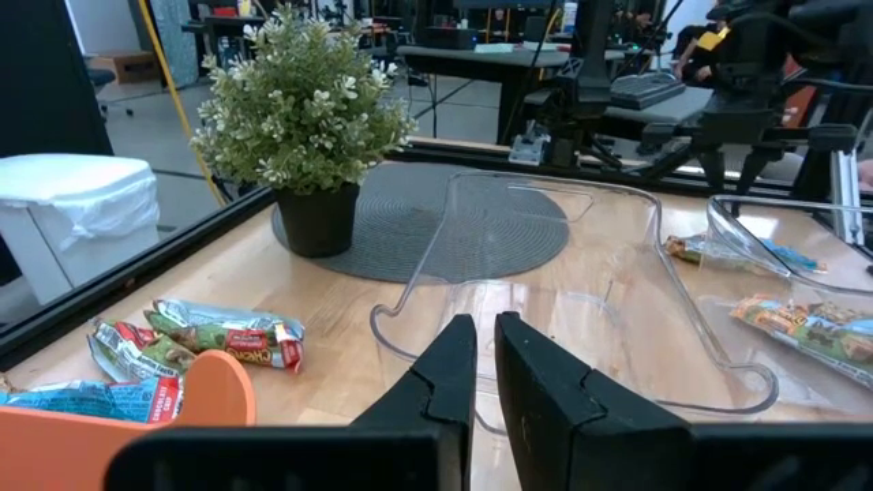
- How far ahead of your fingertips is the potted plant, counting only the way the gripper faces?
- Measured along the approach axis, the fingertips are short of the potted plant by 27.8 cm.
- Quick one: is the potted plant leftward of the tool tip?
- Yep.
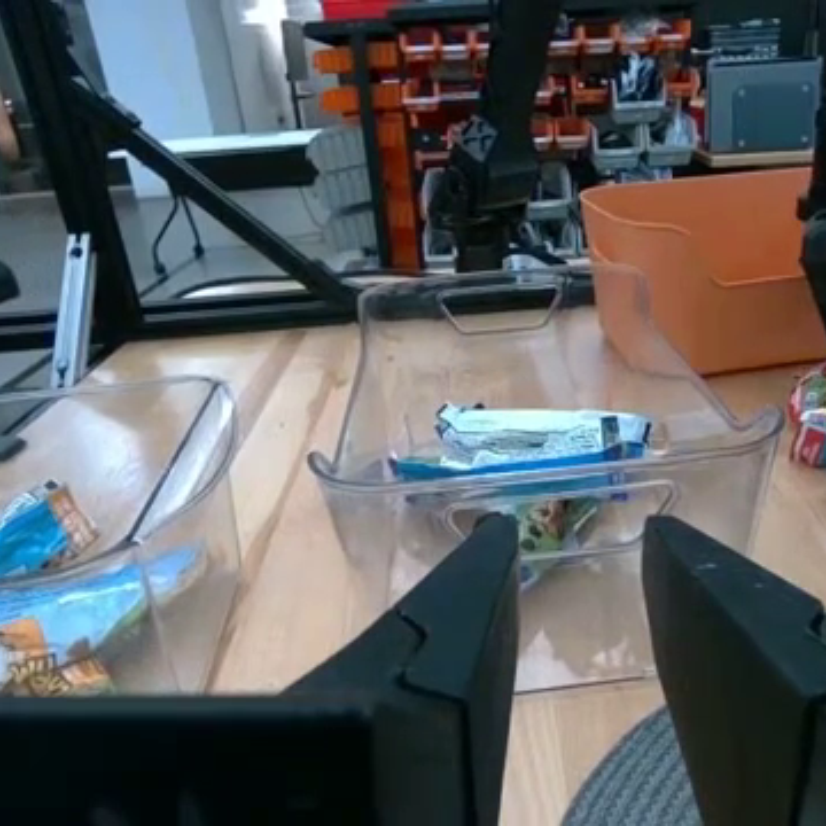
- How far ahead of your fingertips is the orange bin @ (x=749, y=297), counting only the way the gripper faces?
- Measured along the approach axis, the fingertips are short of the orange bin @ (x=749, y=297) by 40.6 cm.
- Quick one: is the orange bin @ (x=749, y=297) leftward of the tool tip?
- Nope.
